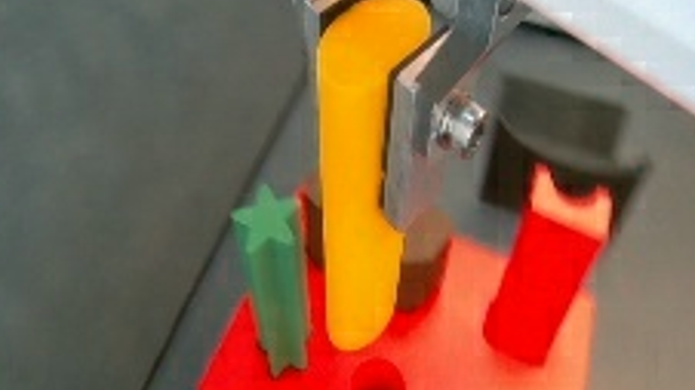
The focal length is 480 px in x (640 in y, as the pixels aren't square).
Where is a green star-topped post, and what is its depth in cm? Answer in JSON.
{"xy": [269, 228], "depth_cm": 24.3}
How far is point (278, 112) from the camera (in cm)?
49.8
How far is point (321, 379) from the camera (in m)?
0.315
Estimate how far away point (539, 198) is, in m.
0.250
